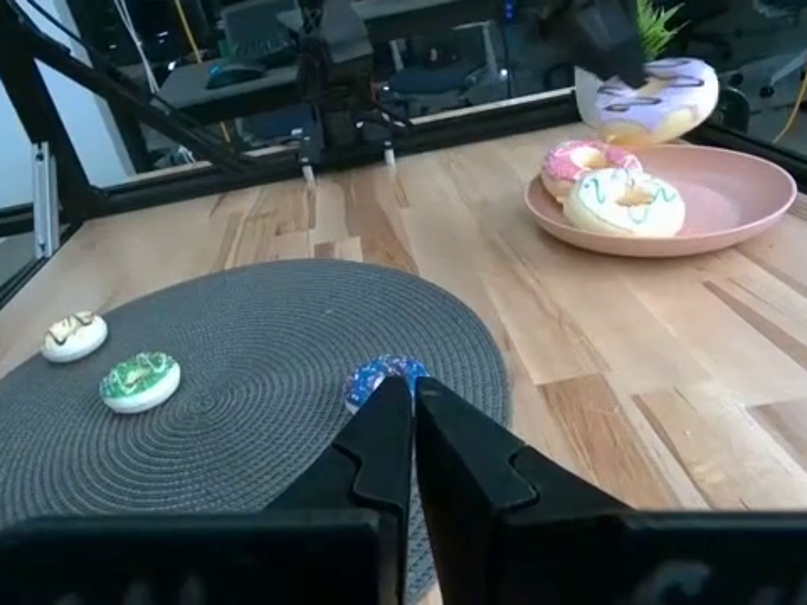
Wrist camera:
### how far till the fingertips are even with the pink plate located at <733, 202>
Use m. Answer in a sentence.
The forward offset of the pink plate located at <733, 202> from the gripper's fingertips along the gripper's axis is 0.340 m.

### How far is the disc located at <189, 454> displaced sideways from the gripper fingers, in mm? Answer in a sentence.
Centering the tool tip on the disc located at <189, 454> calls for a sideways translation of 111 mm left.

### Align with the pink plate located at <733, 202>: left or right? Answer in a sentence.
To center on the pink plate located at <733, 202>, the arm must translate right.

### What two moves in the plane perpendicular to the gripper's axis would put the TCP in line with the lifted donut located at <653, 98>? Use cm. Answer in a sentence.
In the gripper's frame, pointing the fingers straight at the lifted donut located at <653, 98> calls for a shift of 19.6 cm right and 5.7 cm up.

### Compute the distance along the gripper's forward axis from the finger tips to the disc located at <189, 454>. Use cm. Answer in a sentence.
The forward offset of the disc located at <189, 454> from the gripper's fingertips along the gripper's axis is 16.7 cm.

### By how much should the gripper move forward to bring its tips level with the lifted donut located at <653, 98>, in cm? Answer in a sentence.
Depth-wise, along the approach, the lifted donut located at <653, 98> lies in front of the fingers by 31.9 cm.

